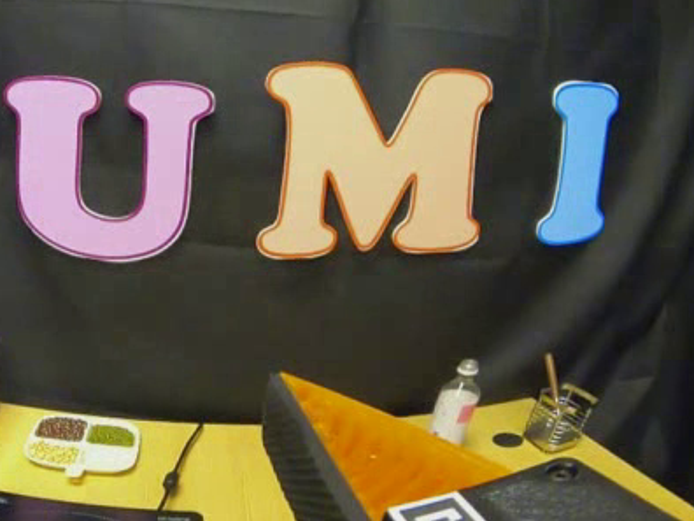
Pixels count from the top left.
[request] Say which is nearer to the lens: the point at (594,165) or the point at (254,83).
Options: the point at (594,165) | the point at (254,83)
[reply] the point at (254,83)
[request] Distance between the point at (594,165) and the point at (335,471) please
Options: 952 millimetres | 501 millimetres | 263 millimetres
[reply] 952 millimetres
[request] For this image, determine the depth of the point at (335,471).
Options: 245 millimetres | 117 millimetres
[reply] 117 millimetres
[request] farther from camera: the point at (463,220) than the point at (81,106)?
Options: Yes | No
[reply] Yes
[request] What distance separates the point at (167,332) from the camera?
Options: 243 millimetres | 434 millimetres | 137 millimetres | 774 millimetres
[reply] 774 millimetres
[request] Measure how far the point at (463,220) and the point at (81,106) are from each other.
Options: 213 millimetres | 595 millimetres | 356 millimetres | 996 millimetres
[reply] 595 millimetres
